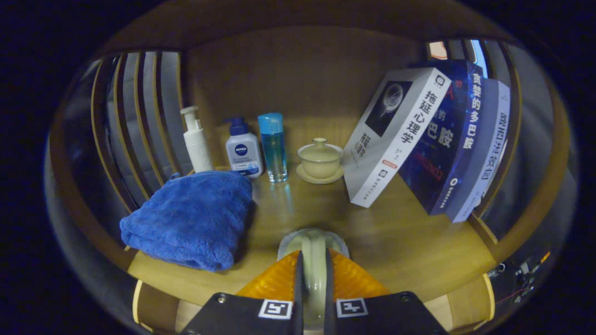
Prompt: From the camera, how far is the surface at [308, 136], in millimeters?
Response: Roughly 395 millimeters.

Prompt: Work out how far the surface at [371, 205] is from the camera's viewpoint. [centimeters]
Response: Roughly 26.3 centimeters.

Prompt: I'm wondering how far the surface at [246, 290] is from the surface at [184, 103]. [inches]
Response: Roughly 16.7 inches.

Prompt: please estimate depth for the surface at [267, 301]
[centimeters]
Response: Roughly 6.0 centimeters.

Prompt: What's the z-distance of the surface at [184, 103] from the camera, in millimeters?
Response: Roughly 332 millimeters.

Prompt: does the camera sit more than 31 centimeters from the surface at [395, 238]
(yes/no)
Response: No.

